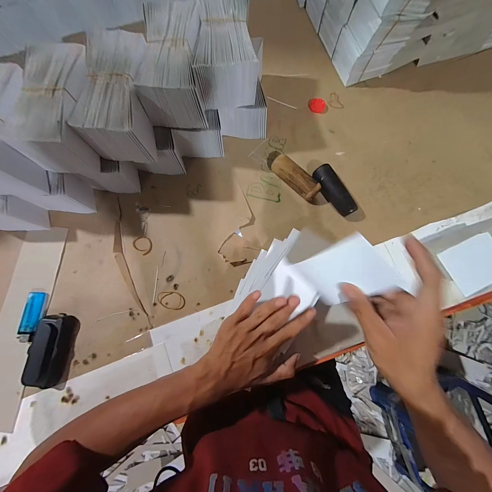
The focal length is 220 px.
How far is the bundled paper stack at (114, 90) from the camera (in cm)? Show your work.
Endpoints: (104, 30), (118, 161)
Physical size ≈ 20.7 cm
Size in pixels = √((118 − 104)² + (161 − 30)²) = 132 px
Depth = focal length × physical size / size in pixels = 220 × 20.7 / 132 = 34.5 cm
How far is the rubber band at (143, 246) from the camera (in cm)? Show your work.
Endpoints: (132, 245), (152, 245)
Physical size ≈ 3.7 cm
Size in pixels = 152 − 132 = 20 px
Depth = focal length × physical size / size in pixels = 220 × 3.7 / 20 = 40.7 cm
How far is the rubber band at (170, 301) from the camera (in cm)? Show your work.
Endpoints: (158, 300), (185, 300)
Physical size ≈ 4.9 cm
Size in pixels = 185 − 158 = 27 px
Depth = focal length × physical size / size in pixels = 220 × 4.9 / 27 = 39.9 cm
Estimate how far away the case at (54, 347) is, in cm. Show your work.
Endpoints: (60, 313), (41, 389)
Physical size ≈ 12.7 cm
Size in pixels = √((60 − 41)² + (389 − 313)²) = 78 px
Depth = focal length × physical size / size in pixels = 220 × 12.7 / 78 = 35.8 cm
